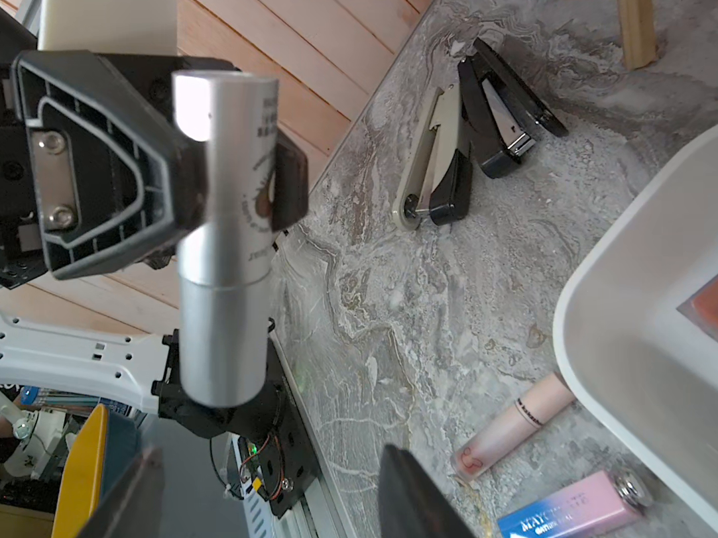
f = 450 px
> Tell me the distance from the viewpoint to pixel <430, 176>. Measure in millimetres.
453 millimetres
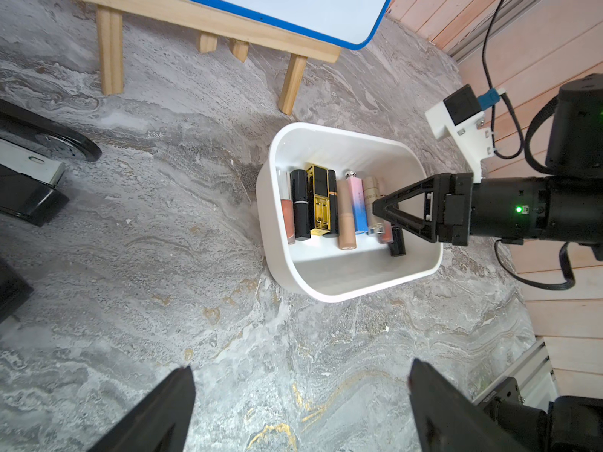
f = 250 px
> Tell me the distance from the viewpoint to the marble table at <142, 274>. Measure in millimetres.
204 millimetres
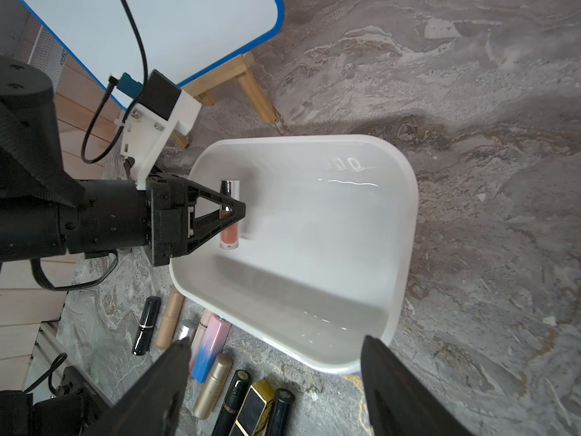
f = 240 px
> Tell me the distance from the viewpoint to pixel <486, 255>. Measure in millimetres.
192 millimetres
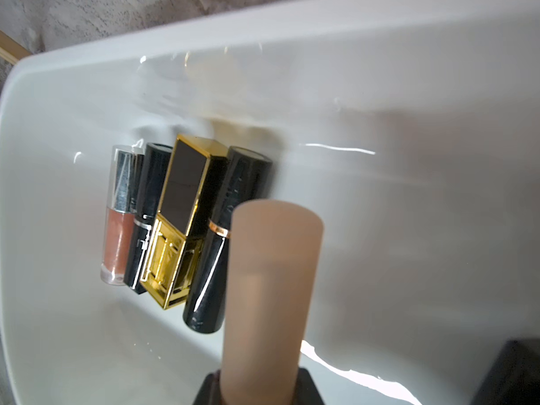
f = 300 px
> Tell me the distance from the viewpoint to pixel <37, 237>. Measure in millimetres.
160 millimetres
